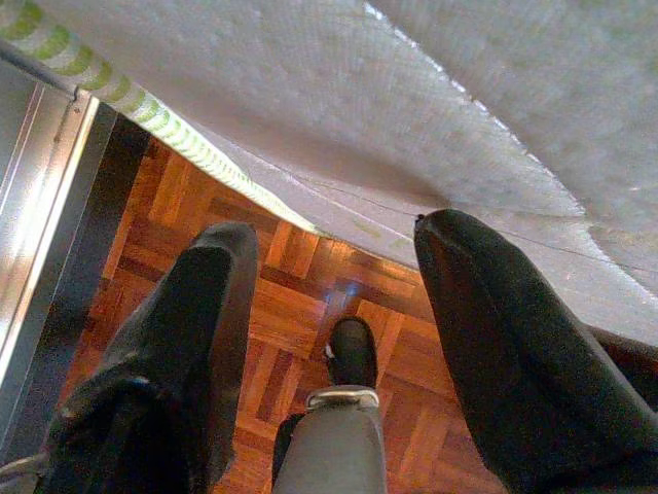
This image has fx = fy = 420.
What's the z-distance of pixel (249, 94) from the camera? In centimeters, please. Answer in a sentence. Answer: Seen from the camera, pixel (249, 94) lies at a depth of 8.7 centimeters.
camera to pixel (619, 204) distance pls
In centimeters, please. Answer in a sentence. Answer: The distance from the camera to pixel (619, 204) is 7.0 centimeters.
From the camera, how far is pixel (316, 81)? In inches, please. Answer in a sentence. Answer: Pixel (316, 81) has a depth from the camera of 2.7 inches.
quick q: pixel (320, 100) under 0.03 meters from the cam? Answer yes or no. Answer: No
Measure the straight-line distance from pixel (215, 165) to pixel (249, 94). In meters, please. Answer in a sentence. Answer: The distance separating pixel (215, 165) and pixel (249, 94) is roughly 0.133 meters.
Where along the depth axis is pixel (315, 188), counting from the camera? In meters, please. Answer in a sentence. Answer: From where the picture was taken, pixel (315, 188) is about 0.204 meters away.
